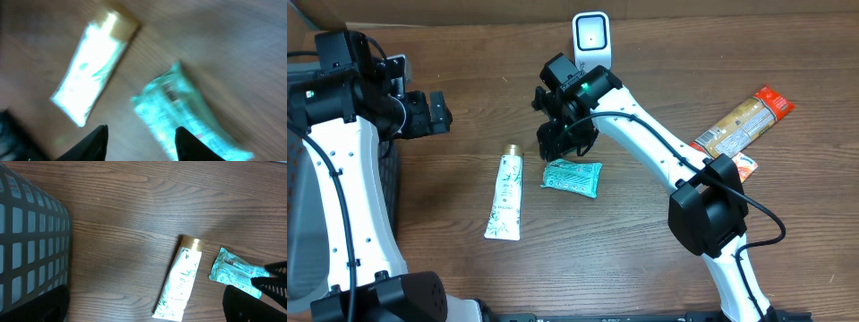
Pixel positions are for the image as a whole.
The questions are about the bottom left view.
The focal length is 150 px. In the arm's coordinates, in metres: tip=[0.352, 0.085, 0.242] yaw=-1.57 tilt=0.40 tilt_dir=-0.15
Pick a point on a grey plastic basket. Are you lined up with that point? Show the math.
Grey plastic basket: pixel (31, 246)
Spot straight below the gripper: (136, 250)
Offset right in the picture ~ -0.129 m
Offset up in the picture ~ 0.023 m
Picture right, in the arm's axes = (cos(yaw), sin(yaw)) = (cos(-1.57), sin(-1.57)) = (0.001, -1.000)
Picture up, in the arm's axes = (-sin(yaw), cos(yaw)) = (1.000, 0.001)
Move = offset right * picture right + offset up * picture up = -0.129 * (0.001, -1.000) + 0.023 * (1.000, 0.001) = (0.023, 0.129) m
Target = tip + move = (0.352, 0.085) + (0.023, 0.129) = (0.375, 0.214) m
Length of the move = sqrt(0.023**2 + 0.129**2) = 0.131 m
Lined up (within 0.02 m)? 0.131 >= 0.02, so no
